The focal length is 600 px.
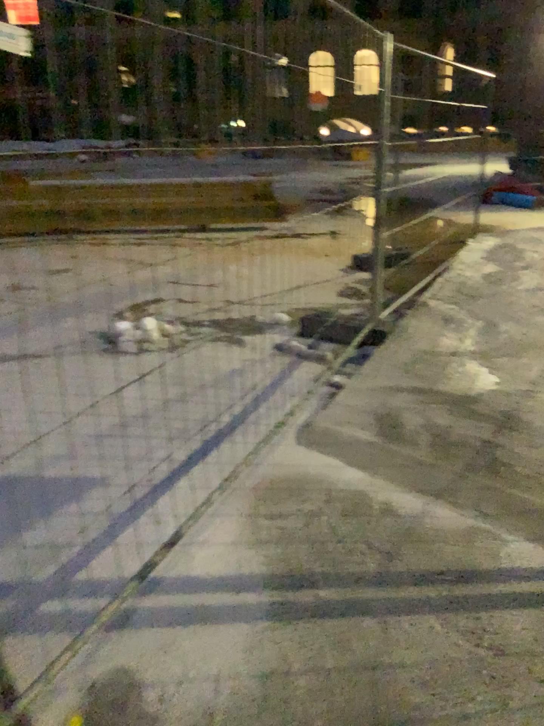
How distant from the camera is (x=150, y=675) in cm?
165

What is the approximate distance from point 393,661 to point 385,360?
2257 millimetres

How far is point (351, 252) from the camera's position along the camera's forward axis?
11.8 feet

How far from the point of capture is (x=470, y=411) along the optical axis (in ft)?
10.1

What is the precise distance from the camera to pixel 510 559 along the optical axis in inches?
82.1

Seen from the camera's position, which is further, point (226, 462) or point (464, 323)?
point (464, 323)

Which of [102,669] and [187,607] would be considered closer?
[102,669]

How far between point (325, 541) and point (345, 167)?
2.05 meters

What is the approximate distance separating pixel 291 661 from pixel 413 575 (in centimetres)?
55

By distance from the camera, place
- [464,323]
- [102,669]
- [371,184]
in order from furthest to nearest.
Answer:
[464,323]
[371,184]
[102,669]

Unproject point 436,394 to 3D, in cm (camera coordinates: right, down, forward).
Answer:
(90, 21, 327)

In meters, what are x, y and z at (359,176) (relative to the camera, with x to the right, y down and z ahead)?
(0.53, -1.06, 3.56)

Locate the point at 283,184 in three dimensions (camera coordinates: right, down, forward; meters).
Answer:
(0.05, -0.72, 2.56)

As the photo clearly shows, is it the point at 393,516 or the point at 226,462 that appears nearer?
the point at 393,516

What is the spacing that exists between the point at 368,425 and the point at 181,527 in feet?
3.74

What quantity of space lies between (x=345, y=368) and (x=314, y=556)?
169 centimetres

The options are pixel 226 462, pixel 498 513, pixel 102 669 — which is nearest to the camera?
pixel 102 669

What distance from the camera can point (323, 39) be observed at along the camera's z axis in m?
2.81

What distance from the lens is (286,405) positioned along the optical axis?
3244mm

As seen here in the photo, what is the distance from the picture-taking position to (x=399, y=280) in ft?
16.1

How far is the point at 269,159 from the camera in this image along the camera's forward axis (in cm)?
238

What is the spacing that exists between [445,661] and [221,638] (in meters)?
0.64

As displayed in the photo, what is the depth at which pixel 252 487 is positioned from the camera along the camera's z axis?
8.33 feet
